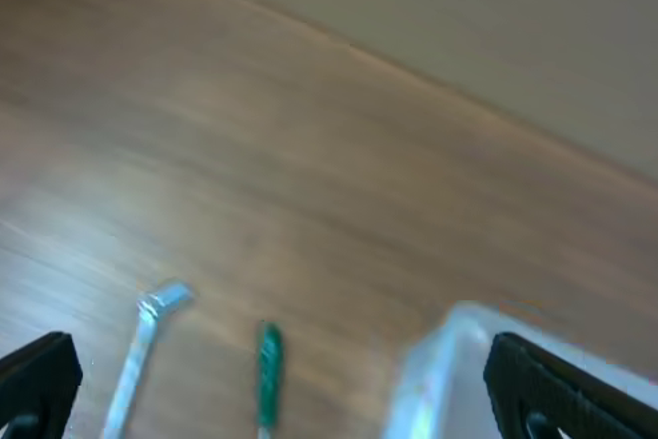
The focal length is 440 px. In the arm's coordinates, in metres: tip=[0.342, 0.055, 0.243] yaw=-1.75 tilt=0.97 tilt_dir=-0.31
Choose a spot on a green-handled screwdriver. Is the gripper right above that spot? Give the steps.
Green-handled screwdriver: pixel (268, 338)
Going straight down, the gripper lands at: (216, 411)
Offset right in the image: about 0.038 m
Offset up in the image: about 0.055 m
Image right, in the arm's axes = (cos(yaw), sin(yaw)) = (cos(-1.75), sin(-1.75)) = (-0.178, -0.984)
Image up, in the arm's axes = (-sin(yaw), cos(yaw)) = (0.984, -0.178)
Move = offset right * image right + offset up * image up = 0.038 * (-0.178, -0.984) + 0.055 * (0.984, -0.178) = (0.047, -0.047) m
New position = tip + move = (0.342, 0.055) + (0.047, -0.047) = (0.389, 0.008) m
Length of the move = sqrt(0.047^2 + (-0.047)^2) = 0.066 m
Lined up (within 0.02 m)? 0.066 >= 0.02, so no
